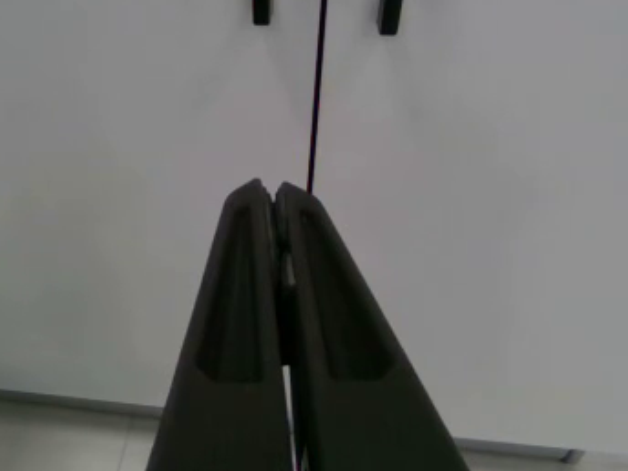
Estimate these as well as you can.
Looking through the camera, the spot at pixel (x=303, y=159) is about 433 millimetres away.
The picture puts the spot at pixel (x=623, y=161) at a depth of 427 millimetres.
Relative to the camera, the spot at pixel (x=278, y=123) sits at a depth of 414 millimetres.
